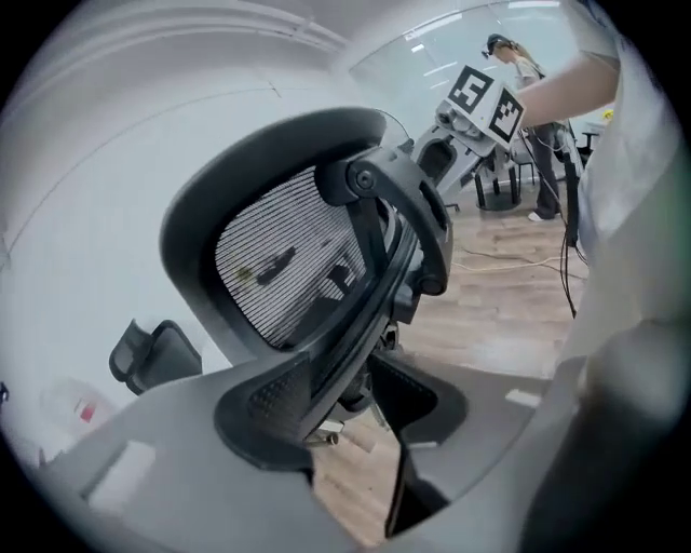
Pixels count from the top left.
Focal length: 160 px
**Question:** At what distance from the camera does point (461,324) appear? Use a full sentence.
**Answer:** In this image, the depth of point (461,324) is roughly 36.2 in.

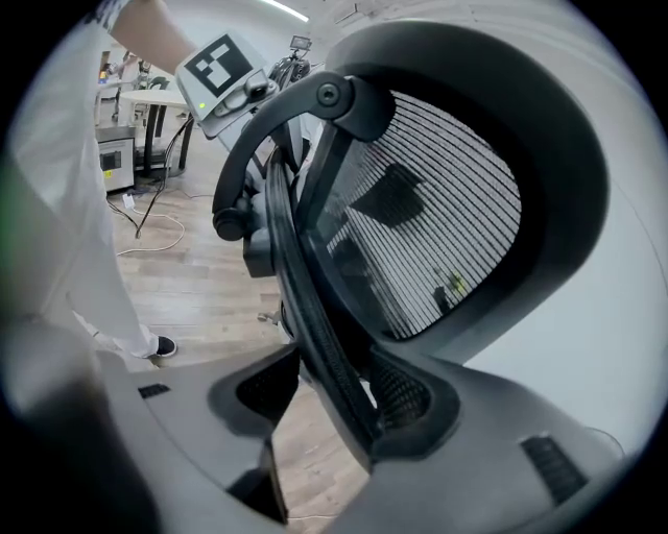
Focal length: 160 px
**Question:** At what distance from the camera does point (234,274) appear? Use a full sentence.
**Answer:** In this image, the depth of point (234,274) is roughly 37.5 in.

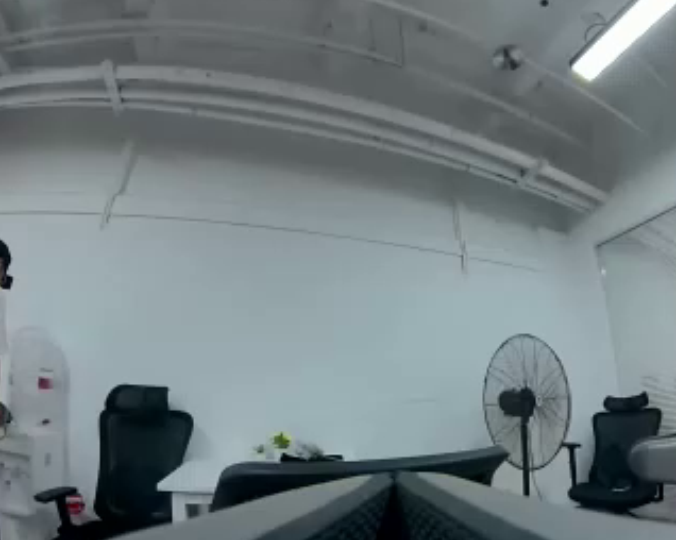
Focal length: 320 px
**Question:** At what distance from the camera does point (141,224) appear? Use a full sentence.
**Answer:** In this image, the depth of point (141,224) is roughly 76.7 in.

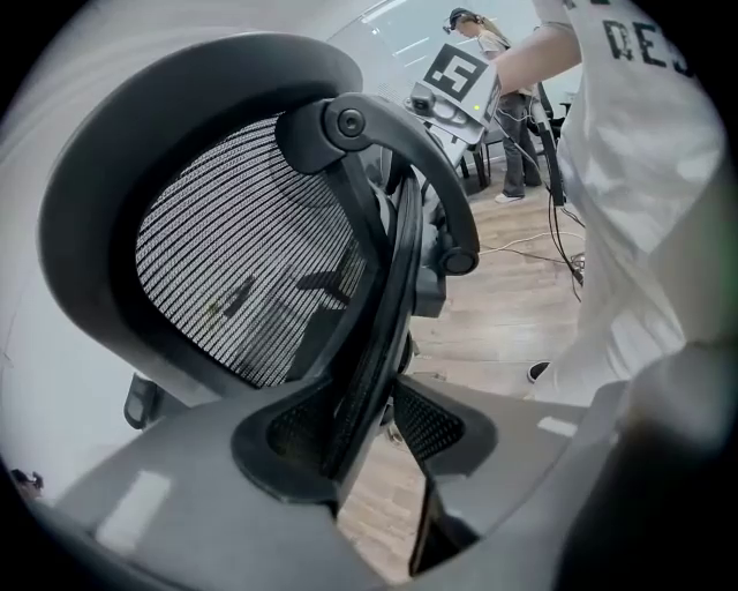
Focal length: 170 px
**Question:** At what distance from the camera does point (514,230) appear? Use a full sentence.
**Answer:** In this image, the depth of point (514,230) is roughly 42.4 in.

